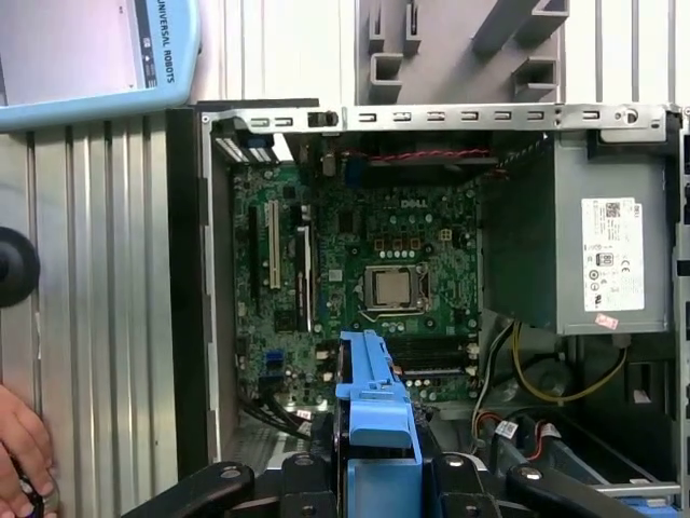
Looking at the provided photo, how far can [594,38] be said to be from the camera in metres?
0.447

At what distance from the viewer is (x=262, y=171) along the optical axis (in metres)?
0.425

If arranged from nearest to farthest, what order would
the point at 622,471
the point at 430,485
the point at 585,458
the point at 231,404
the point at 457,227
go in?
the point at 430,485 < the point at 622,471 < the point at 585,458 < the point at 231,404 < the point at 457,227

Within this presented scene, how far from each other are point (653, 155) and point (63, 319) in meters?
0.544

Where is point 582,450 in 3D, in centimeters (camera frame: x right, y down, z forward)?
(20.2, 15.8, 35.8)

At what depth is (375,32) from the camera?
41.8 centimetres

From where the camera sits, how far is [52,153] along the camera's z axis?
43.7 cm

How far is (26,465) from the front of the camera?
40.9 centimetres

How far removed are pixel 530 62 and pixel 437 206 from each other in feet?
0.528

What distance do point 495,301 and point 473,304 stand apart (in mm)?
26

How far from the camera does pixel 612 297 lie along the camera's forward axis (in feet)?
0.958

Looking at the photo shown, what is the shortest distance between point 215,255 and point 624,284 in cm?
28.0

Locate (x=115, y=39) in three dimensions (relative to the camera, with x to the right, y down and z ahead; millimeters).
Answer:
(-222, -217, 408)

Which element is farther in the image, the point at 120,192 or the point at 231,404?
the point at 120,192

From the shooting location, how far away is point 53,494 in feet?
1.440

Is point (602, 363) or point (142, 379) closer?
point (602, 363)

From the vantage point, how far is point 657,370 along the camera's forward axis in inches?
11.59

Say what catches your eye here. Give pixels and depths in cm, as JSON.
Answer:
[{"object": "blue bracket", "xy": [378, 393], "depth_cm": 14.2}]
